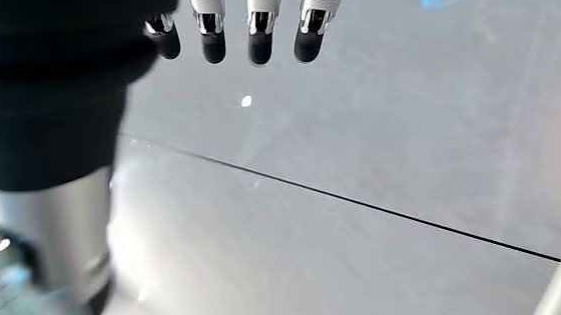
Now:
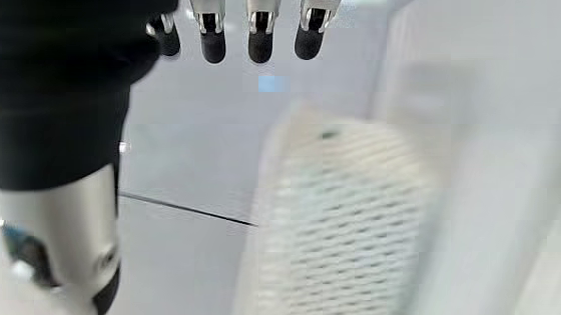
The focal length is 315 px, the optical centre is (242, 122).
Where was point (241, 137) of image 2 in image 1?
[431, 122]
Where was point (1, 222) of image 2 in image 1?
on the gripper
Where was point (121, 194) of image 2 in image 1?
[265, 183]
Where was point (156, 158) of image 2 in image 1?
[303, 146]
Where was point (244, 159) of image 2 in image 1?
[435, 152]
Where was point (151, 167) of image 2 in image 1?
[298, 156]
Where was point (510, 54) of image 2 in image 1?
out of view
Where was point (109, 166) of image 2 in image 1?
on the gripper
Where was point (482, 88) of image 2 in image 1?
out of view
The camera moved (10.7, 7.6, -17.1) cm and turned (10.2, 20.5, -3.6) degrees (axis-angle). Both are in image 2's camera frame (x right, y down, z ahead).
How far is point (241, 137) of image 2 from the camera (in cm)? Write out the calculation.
Match in image 1: (431, 122)
Lens distortion: small
Corrected for the turn = (431, 122) rotated by (-10.2, -20.5, 3.6) degrees = (300, 183)
Parallax in x = 300 - 241 = 59 px
Pixels from centre = 300 - 242 = 58 px
Depth = (focal length × move right - pixels from centre × move ahead) / parallax = (315 × 10.7 - 58 × (-17.1)) / 59 = (3370.5 - (-991.8)) / 59 = 4362.3 / 59 = 73.9 cm
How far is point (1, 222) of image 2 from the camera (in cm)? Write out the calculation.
Match in image 1: it moves with the camera, so can't triangulate
Estimated depth ≈ 6.6 cm
